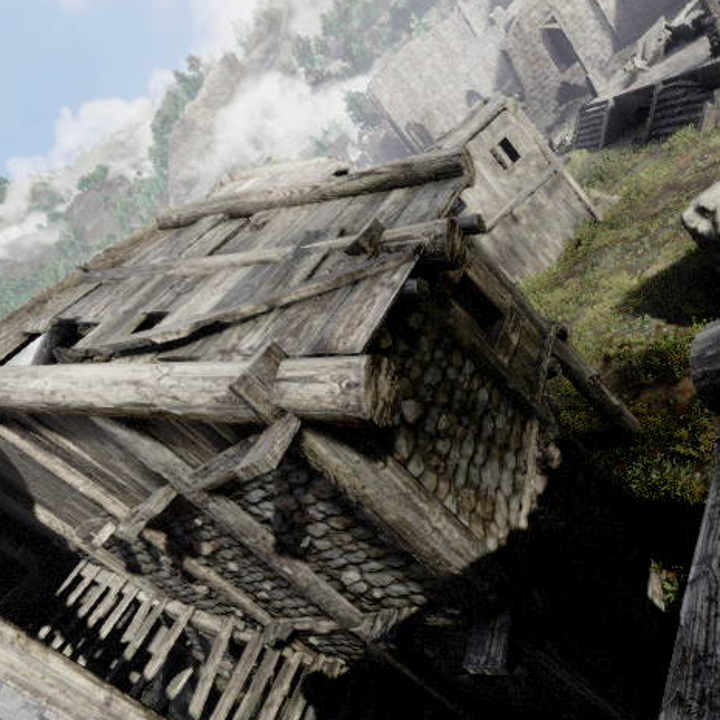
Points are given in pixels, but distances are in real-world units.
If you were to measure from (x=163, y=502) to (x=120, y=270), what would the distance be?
415 centimetres

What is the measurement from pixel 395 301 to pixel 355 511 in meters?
2.16

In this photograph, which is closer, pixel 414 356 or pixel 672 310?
pixel 414 356

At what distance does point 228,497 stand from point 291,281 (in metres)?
2.69

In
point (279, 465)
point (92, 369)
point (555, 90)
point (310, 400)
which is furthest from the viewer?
point (555, 90)

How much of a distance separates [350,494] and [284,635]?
4457mm

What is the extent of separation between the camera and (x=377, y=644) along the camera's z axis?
5.59 m

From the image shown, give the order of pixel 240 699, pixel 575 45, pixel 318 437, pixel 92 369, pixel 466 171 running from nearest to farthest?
pixel 318 437 < pixel 92 369 < pixel 466 171 < pixel 240 699 < pixel 575 45

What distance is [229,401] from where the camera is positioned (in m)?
4.39

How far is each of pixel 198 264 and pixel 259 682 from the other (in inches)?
268

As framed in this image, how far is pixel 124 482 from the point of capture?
272 inches

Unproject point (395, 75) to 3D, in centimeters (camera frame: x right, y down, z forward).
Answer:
(418, -3153, 5827)

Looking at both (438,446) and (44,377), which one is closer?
(438,446)

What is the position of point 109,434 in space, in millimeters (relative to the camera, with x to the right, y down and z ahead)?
(-2876, 881, 5828)

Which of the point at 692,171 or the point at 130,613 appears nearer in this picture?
the point at 130,613

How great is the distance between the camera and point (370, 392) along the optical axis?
3.79m

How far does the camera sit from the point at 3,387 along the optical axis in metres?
6.21

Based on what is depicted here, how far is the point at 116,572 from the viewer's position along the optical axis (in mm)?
9373

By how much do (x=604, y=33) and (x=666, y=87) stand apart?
25097 millimetres

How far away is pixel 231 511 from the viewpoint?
19.4 ft

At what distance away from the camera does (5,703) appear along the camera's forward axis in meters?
45.5

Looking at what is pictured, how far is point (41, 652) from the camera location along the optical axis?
20.8 feet

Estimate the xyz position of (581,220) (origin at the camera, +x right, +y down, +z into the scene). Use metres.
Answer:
(8.11, -5.02, 18.15)
